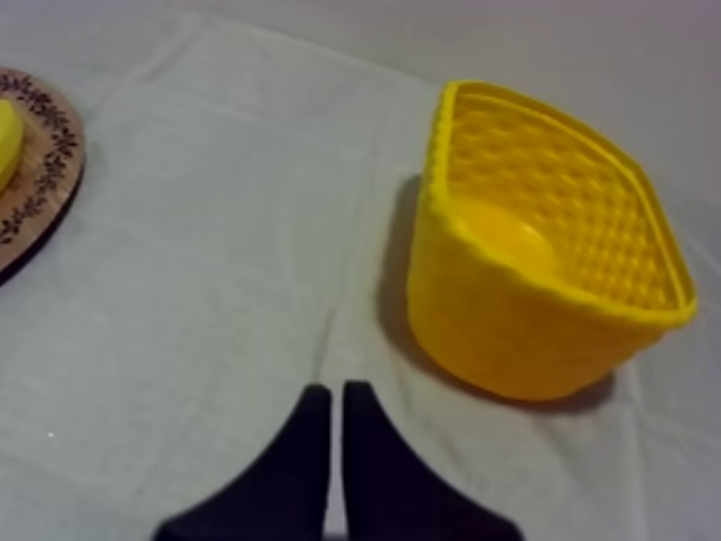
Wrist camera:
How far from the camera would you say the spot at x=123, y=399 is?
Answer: Roughly 26.5 centimeters from the viewpoint.
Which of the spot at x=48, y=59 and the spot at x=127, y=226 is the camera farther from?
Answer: Looks like the spot at x=48, y=59.
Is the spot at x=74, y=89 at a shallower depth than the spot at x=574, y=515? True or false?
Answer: False.
